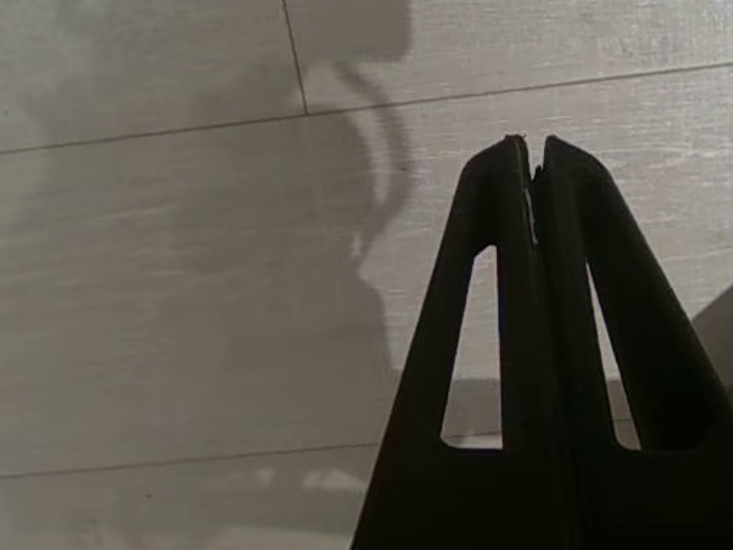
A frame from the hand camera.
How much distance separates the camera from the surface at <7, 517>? In camera coordinates, the surface at <7, 517> has a depth of 59.4 cm.
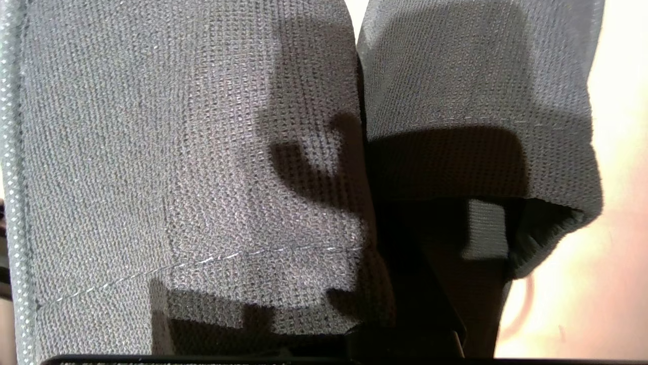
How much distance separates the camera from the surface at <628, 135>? In camera coordinates, the surface at <628, 135> has a depth of 36.9 cm.
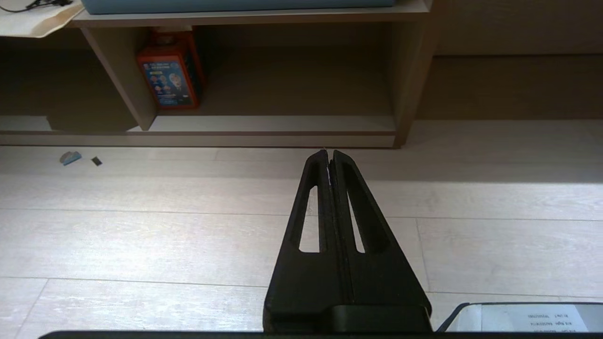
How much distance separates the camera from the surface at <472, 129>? In camera coordinates, the surface at <472, 129> has a depth of 102.0 cm.
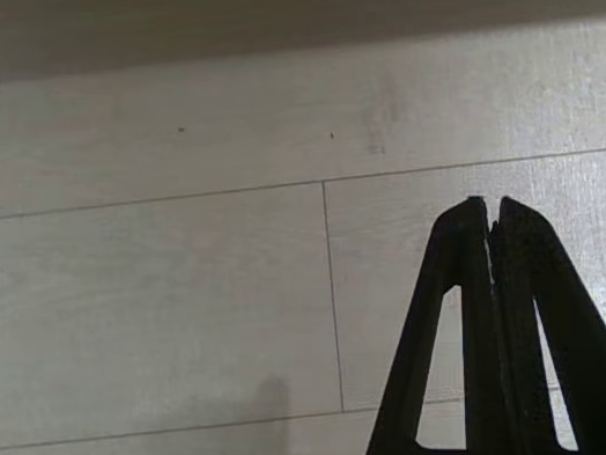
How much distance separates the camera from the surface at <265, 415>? In camera coordinates, the surface at <265, 415> has a depth of 62.8 cm.
